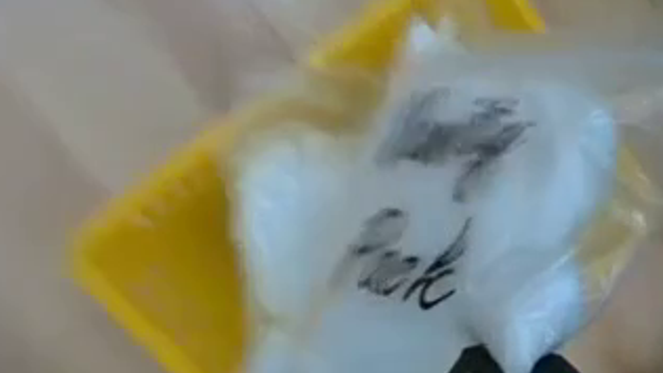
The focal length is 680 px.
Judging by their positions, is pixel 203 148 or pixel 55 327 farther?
pixel 55 327

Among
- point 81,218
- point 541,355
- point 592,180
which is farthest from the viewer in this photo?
point 81,218

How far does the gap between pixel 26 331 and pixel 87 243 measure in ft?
0.22

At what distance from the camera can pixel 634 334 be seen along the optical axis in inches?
11.40

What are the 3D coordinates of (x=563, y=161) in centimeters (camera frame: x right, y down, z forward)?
(4.1, -0.5, 11.6)

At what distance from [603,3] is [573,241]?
21.0 centimetres

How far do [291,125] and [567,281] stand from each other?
114 millimetres

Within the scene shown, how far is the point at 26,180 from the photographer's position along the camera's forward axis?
237mm

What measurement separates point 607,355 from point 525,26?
15.7cm

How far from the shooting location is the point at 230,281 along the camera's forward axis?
20.2 cm

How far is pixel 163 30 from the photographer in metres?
0.25

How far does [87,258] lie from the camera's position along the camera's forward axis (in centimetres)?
18.6

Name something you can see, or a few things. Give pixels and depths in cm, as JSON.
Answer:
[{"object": "yellow tray", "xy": [161, 275], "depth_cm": 19.3}]

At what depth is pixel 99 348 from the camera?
24.0cm

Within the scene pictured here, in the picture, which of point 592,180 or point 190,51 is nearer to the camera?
point 592,180

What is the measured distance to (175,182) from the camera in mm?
202

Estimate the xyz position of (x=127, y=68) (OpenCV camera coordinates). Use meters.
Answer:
(-0.066, -0.038, 0.244)

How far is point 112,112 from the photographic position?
24.3 centimetres
